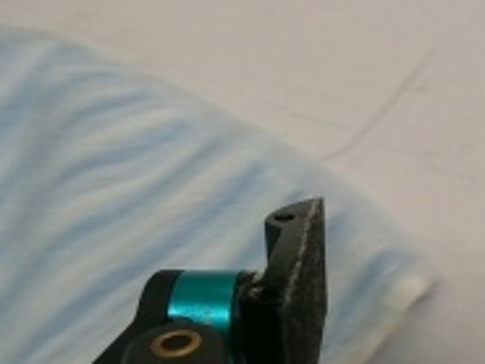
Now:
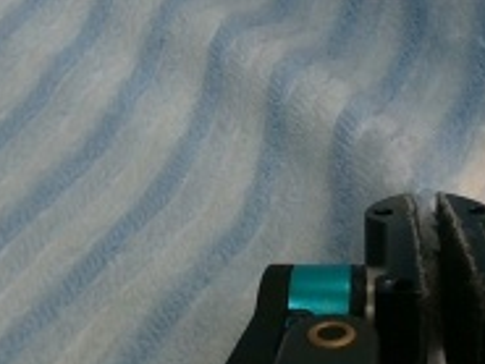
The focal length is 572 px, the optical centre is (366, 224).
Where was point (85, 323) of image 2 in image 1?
hidden
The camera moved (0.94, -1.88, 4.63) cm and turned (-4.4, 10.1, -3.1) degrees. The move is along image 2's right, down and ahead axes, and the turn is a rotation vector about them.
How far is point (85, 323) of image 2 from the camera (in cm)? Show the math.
In image 1: hidden, so can't triangulate
Depth: about 9.1 cm
